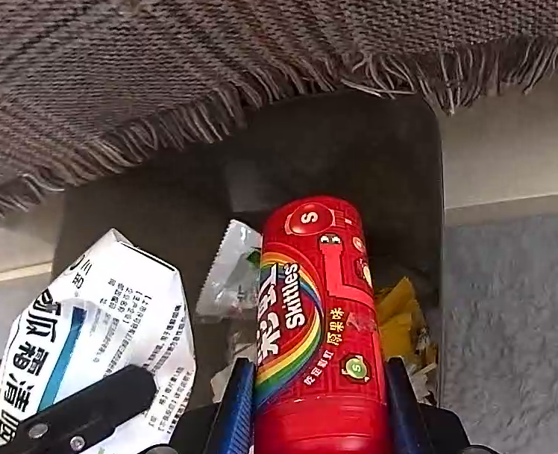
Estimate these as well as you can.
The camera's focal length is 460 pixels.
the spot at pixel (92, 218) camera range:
8.6 inches
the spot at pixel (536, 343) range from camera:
12.1 inches
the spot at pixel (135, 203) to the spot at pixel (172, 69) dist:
3.1 inches
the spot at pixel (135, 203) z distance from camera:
8.1 inches
